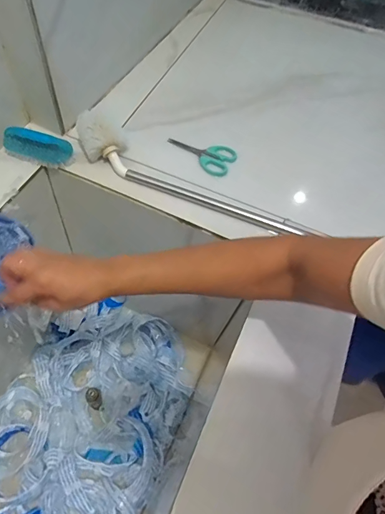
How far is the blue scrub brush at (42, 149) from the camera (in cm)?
64.9
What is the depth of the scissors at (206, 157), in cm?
67.5
